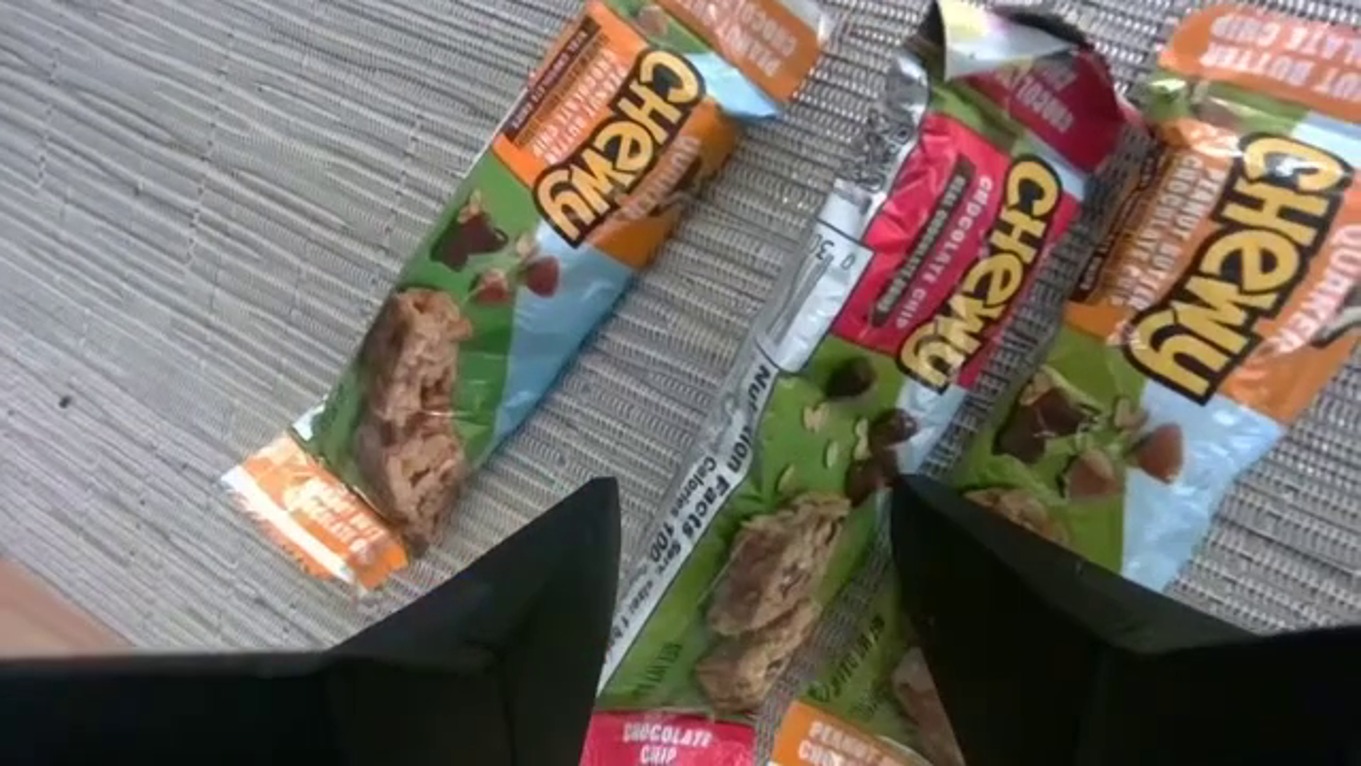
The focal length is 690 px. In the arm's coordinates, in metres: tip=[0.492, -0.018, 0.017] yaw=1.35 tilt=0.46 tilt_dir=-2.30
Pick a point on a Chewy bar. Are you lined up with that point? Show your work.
Chewy bar: at (664, 71)
Where the gripper would land: (760, 503)
Error right in the image ≈ -0.017 m
Error up in the image ≈ 0.067 m
Image right, in the arm's axes = (cos(yaw), sin(yaw)) = (cos(1.35), sin(1.35)) = (0.219, 0.976)
Image up, in the arm's axes = (-sin(yaw), cos(yaw)) = (-0.976, 0.219)
Move = error right × image right + error up × image up = -0.017 × (0.219, 0.976) + 0.067 × (-0.976, 0.219) = (-0.069, -0.002) m
New position = tip + move = (0.492, -0.018) + (-0.069, -0.002) = (0.423, -0.020) m
Length of the move = √((-0.069)² + (-0.002)²) = 0.069 m
Lined up (within 0.02 m)? 0.069 ≥ 0.02, so no
